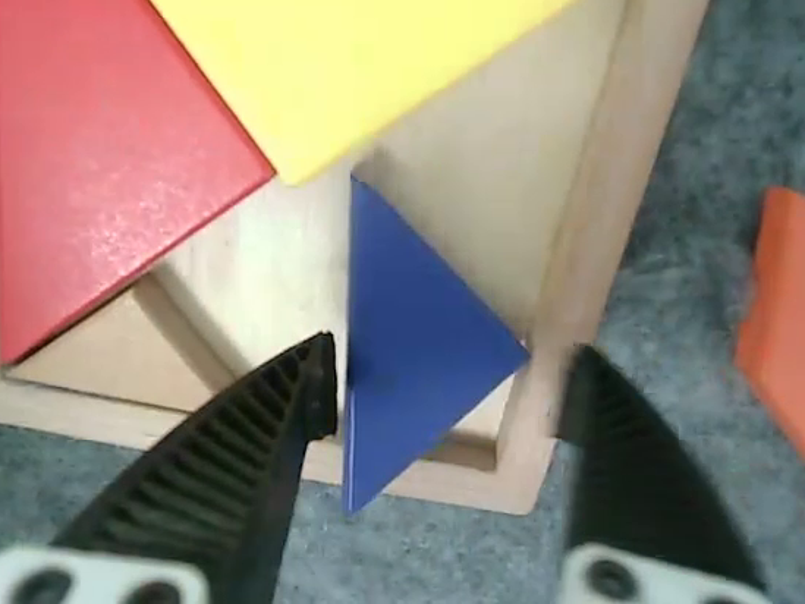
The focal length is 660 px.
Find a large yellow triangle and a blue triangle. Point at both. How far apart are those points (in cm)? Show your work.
Large yellow triangle: pixel (326, 13), depth: about 10.7 cm
Blue triangle: pixel (430, 351), depth: about 12.4 cm
Gap in the image plane: about 6.0 cm
Depth gap = 12.4 - 10.7 = 1.7 cm
Distance = sqrt(gap in the image plane^2 + depth gap^2) = sqrt(6.0^2 + 1.7^2) = 6.2 cm
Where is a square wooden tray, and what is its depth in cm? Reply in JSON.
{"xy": [125, 376], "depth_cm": 13.5}
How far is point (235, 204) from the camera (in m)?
0.120
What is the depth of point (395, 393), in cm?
12.6
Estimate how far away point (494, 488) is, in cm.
14.2
